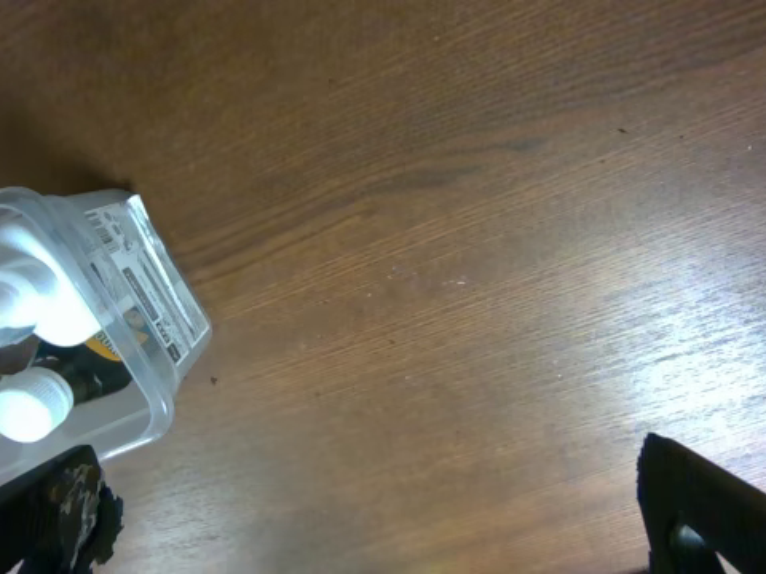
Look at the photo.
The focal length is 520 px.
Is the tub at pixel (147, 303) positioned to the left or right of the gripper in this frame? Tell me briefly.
Left, judging by the image.
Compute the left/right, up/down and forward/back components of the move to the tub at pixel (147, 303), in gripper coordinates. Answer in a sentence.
Move the gripper 10.5 cm to the left, 4.8 cm down and 16.7 cm forward.
